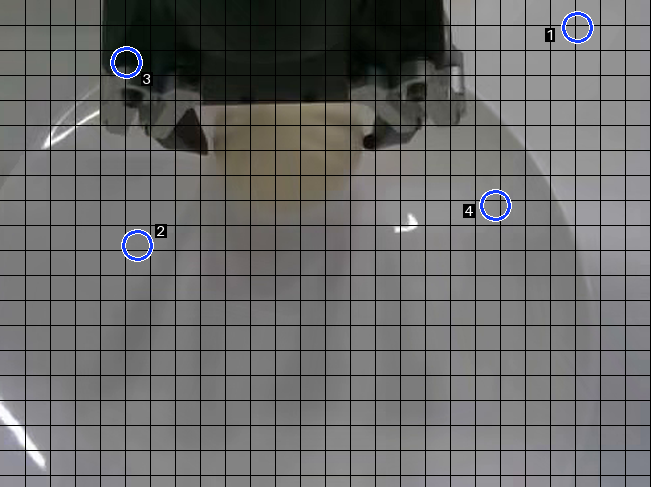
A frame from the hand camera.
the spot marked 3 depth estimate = 14.4 cm
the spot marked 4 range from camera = 23.6 cm
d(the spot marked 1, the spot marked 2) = 28.6 cm
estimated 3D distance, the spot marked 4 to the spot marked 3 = 18.7 cm
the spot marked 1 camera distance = 26.2 cm
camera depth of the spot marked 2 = 24.0 cm
